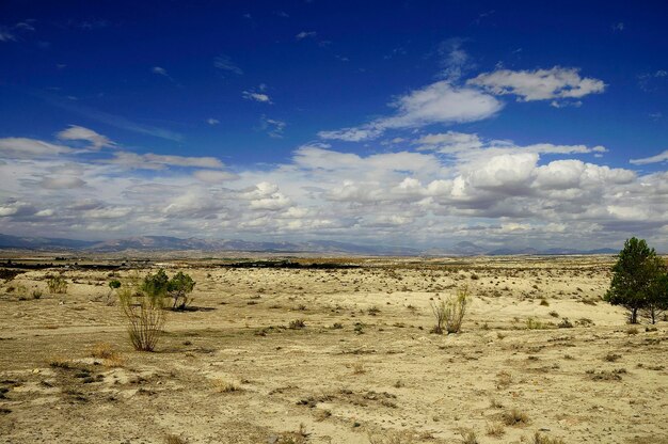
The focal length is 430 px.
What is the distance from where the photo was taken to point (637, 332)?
18000 mm

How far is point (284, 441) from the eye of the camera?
8008mm

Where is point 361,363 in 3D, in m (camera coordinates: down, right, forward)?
(4.84, 0.93, 14.61)

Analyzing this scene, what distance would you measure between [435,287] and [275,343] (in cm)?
3165

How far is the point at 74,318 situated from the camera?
24344 mm

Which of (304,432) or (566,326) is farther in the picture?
(566,326)

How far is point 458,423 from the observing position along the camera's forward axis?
9031mm

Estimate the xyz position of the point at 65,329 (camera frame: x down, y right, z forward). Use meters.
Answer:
(5.26, -13.15, 20.92)

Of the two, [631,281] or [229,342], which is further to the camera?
[631,281]

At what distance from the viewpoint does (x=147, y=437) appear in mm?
8148

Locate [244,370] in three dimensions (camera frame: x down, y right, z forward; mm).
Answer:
(4653, -2785, 13344)

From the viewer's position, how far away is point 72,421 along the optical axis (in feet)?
28.7

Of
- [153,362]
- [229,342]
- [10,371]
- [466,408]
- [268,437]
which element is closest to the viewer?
[268,437]

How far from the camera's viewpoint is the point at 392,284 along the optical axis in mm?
49875

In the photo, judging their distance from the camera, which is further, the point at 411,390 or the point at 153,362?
the point at 153,362

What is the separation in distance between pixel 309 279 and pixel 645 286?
36.4 meters

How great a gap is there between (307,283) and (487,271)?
32.1 m

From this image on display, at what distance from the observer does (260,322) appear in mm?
26281

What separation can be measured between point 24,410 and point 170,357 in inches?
237

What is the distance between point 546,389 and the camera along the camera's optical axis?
11.2 meters

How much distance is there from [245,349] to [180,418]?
8006 millimetres

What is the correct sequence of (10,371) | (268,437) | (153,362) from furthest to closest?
(153,362), (10,371), (268,437)

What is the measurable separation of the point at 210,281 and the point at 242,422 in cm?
4727
